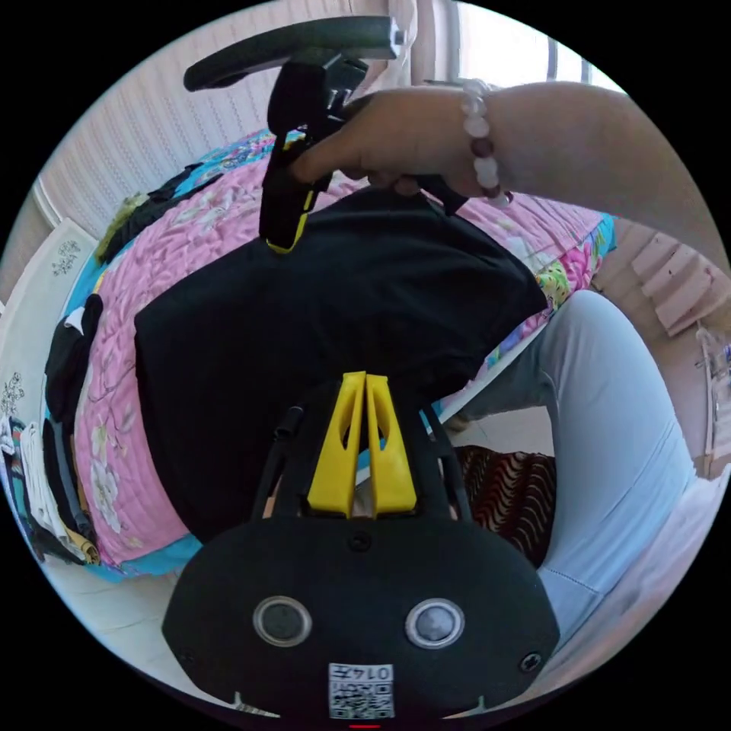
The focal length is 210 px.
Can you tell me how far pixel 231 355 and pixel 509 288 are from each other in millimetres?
452

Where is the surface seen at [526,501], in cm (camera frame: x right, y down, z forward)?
(29.2, 23.8, 29.0)

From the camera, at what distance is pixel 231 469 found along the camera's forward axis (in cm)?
23.2

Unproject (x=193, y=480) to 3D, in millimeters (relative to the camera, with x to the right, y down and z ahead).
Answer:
(-251, 152, 221)

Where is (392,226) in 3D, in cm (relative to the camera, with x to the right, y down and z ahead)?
(4.1, -25.4, 32.1)

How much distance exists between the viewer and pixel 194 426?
0.237 meters

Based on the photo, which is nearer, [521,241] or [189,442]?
[189,442]

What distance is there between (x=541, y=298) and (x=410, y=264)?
0.273 metres

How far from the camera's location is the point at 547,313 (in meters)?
0.359

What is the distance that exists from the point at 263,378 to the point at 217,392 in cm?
7.5

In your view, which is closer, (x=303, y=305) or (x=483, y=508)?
(x=303, y=305)

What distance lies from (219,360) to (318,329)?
15.1 centimetres

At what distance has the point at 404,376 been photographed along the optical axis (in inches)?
10.68

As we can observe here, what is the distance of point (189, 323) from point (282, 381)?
205 millimetres

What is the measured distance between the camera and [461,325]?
29.2cm

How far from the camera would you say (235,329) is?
0.896ft

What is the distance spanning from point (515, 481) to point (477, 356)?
279 millimetres

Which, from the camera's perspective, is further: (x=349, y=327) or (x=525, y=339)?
(x=525, y=339)

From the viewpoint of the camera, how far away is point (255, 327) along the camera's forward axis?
0.902 ft

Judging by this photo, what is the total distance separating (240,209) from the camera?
418 millimetres

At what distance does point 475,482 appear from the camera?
0.444 meters
